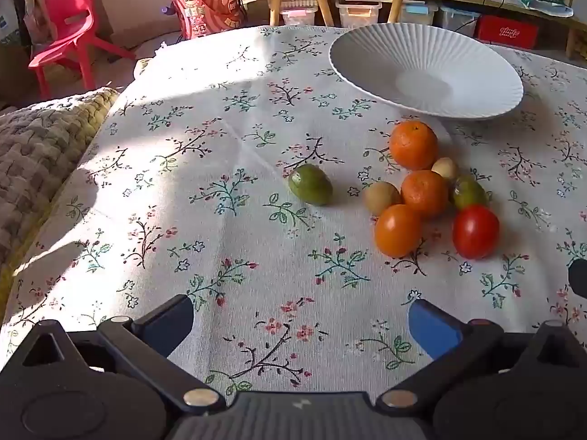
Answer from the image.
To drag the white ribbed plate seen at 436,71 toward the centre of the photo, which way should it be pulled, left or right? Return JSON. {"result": "left"}
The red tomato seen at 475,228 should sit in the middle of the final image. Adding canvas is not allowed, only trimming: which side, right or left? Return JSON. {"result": "left"}
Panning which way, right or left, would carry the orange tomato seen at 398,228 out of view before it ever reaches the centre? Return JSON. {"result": "left"}
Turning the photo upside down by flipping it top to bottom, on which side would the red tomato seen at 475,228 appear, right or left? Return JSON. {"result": "right"}
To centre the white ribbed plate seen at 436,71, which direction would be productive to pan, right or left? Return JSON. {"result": "right"}
